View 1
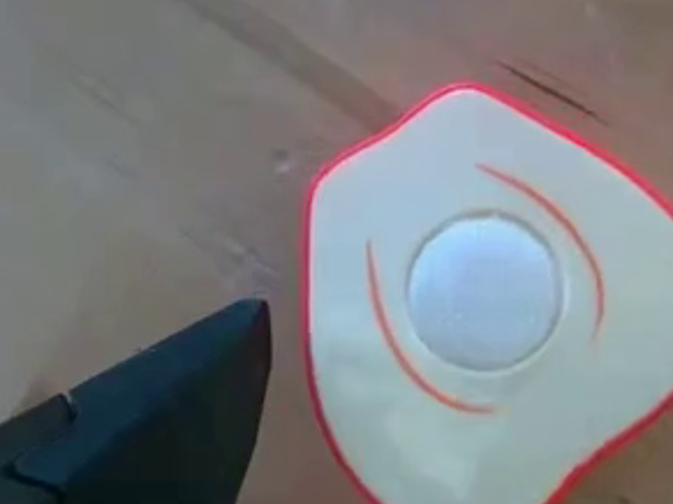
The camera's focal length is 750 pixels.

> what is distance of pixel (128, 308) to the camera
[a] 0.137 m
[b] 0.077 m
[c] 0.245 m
[a]
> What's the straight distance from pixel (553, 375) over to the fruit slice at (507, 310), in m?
0.010 m
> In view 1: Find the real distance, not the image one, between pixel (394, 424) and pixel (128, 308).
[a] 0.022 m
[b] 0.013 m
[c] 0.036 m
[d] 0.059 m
[d]
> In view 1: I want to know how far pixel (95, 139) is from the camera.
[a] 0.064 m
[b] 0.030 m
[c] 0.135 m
[c]
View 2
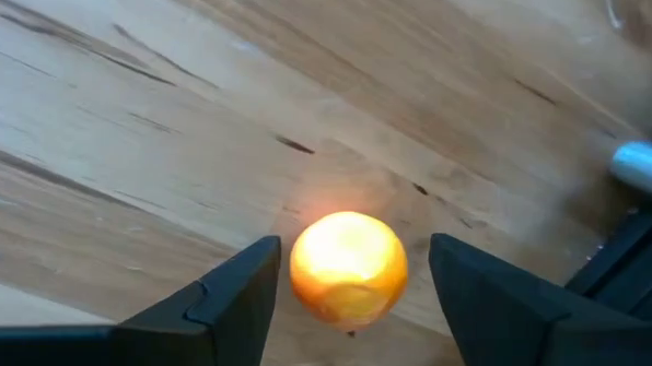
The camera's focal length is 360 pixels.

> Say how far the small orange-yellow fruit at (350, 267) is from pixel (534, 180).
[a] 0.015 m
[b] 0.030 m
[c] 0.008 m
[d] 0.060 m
[d]
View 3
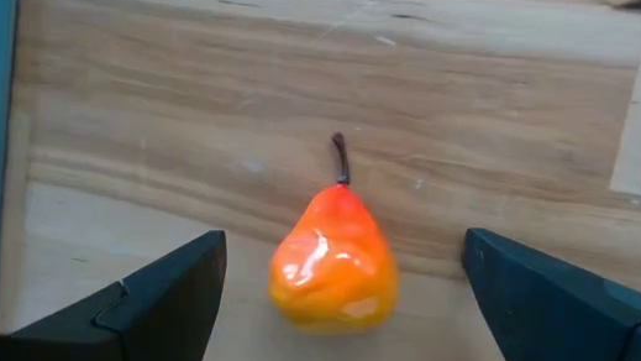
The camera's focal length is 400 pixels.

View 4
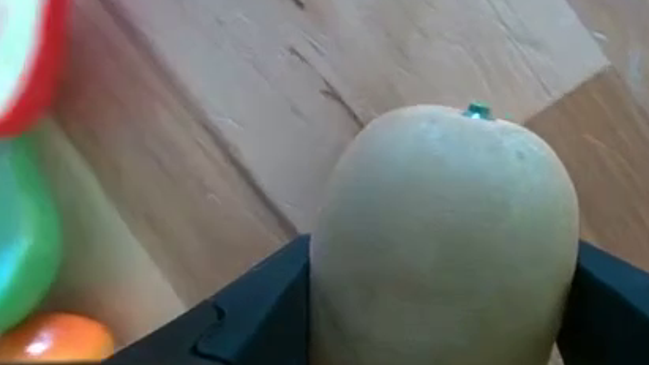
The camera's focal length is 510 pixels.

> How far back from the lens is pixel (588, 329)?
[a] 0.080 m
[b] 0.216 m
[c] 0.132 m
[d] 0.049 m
[a]
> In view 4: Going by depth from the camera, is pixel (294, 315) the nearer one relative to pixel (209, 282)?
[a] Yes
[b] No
[a]
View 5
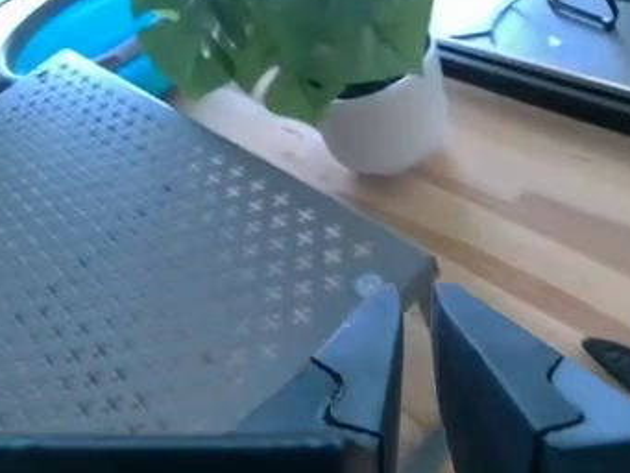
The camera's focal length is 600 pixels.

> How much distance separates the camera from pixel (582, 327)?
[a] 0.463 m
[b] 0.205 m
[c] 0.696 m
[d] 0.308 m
[d]
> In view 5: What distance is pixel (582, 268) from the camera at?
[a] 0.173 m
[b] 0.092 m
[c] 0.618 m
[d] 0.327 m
[d]
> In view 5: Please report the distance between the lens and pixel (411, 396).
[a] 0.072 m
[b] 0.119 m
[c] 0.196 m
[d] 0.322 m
[d]
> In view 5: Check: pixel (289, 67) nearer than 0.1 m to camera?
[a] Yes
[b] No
[b]
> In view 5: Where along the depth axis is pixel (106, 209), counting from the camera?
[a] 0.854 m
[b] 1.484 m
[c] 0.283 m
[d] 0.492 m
[c]
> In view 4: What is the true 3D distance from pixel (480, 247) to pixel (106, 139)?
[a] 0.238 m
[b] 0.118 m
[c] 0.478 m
[b]
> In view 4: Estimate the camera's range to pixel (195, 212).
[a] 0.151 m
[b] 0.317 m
[a]
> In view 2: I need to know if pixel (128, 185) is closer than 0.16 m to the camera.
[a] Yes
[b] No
[a]
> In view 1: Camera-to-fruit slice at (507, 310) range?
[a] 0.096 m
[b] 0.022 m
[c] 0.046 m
[a]
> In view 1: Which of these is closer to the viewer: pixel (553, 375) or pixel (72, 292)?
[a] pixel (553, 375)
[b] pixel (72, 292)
[a]
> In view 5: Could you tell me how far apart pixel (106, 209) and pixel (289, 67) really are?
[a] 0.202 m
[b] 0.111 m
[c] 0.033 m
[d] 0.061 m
[b]
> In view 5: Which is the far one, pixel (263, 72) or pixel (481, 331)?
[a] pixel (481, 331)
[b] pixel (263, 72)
[b]
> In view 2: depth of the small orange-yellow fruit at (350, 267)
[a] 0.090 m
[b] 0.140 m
[a]
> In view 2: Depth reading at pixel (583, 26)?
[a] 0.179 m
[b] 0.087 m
[b]
